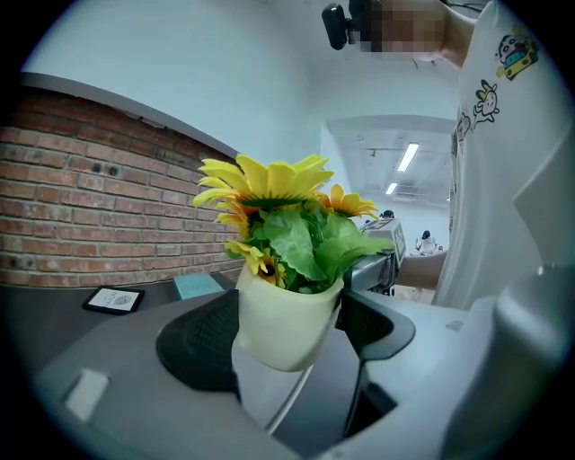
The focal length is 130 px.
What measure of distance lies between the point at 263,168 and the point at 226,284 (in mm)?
661

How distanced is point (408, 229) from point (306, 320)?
5831mm

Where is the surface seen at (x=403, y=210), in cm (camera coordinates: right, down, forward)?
(427.1, -63.9, 412.9)

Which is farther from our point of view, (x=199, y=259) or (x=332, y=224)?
(x=199, y=259)

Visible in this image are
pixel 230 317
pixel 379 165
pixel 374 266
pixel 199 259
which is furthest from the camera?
pixel 379 165

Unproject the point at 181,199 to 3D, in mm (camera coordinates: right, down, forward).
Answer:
(-483, -127, 515)

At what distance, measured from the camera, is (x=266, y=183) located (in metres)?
0.084

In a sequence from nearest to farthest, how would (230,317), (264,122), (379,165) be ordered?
(230,317), (264,122), (379,165)

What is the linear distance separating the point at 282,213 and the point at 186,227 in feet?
2.155

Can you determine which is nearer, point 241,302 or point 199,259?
point 241,302

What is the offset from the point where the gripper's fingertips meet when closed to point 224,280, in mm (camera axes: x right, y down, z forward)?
(-333, 214, 511)

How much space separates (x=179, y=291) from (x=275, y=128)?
103.8 centimetres

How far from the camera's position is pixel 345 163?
332.9 centimetres

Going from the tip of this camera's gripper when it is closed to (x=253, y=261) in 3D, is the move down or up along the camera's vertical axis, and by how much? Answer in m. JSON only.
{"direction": "up", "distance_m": 0.030}

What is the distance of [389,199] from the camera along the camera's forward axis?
4.416 metres

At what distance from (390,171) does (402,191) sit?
1.532 m

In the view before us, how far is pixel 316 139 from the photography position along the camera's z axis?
3.305 ft

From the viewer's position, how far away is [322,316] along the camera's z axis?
89 mm

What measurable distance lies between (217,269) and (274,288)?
0.777 m

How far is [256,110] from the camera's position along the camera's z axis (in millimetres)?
625

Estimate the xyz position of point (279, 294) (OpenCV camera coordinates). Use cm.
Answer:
(-0.6, 4.3, 8.3)

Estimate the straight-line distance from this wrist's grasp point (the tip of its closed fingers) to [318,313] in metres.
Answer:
0.028

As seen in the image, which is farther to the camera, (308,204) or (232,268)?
(232,268)

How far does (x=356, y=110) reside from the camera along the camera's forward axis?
0.901 meters

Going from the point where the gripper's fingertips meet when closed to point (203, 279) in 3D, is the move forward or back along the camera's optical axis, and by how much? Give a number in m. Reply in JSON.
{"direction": "forward", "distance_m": 0.419}

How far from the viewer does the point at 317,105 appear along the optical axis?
3.476 ft

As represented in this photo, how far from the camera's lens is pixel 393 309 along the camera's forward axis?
0.204 ft
